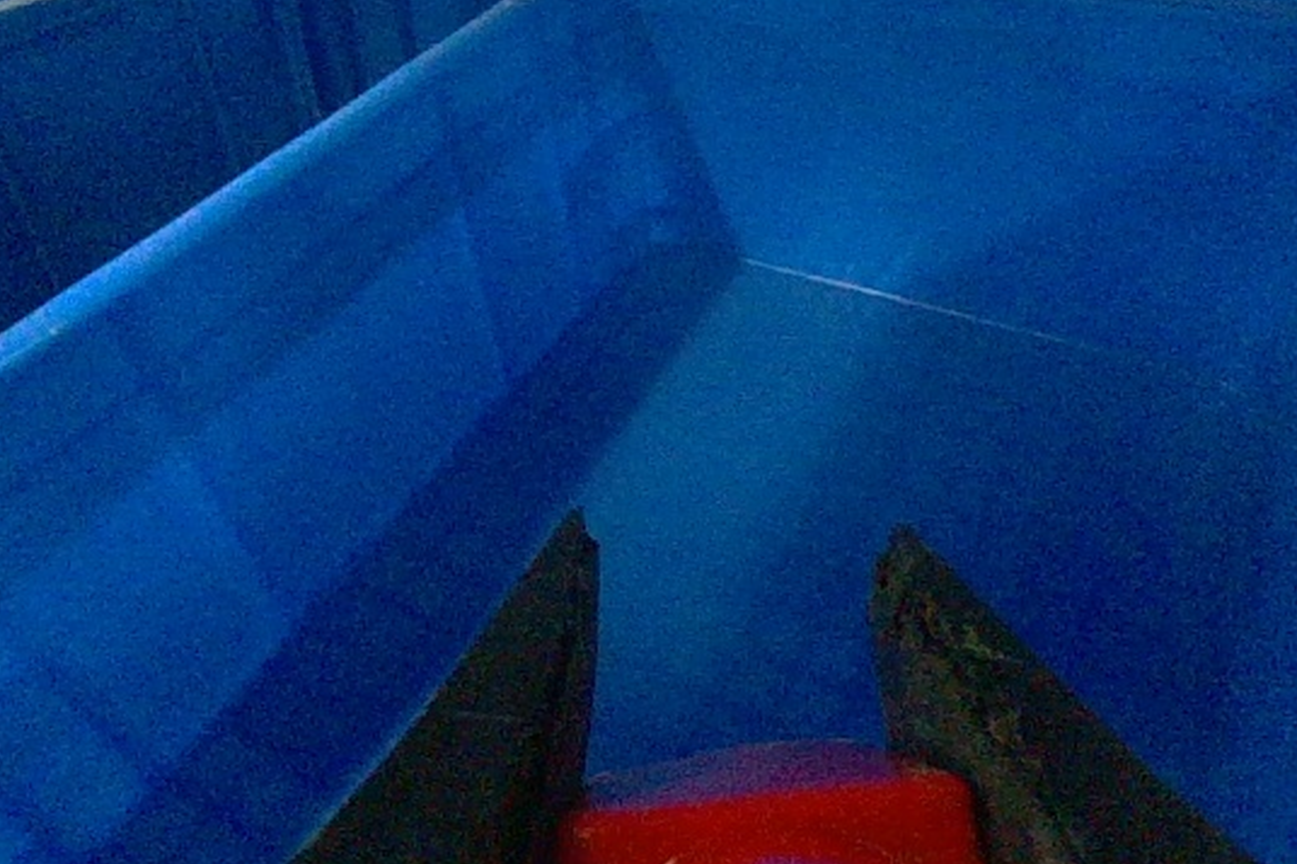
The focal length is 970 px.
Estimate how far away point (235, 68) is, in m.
0.624
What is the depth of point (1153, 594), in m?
0.346
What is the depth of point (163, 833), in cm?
30.3
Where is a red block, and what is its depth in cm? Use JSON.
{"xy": [814, 811], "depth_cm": 7.4}
